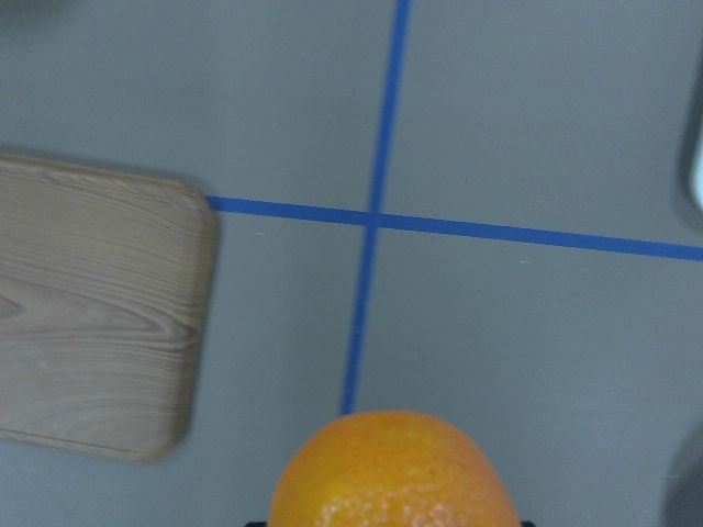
Camera distance of the spot at pixel x=111, y=119 (cm)?
=> 34.9 cm
What distance separates the spot at pixel x=7, y=79 from the camera (cm)?
=> 34.5 cm
Please determine how far apart the spot at pixel x=178, y=69 and the spot at pixel x=399, y=89 are. Answer in cm.
=> 14.9 cm
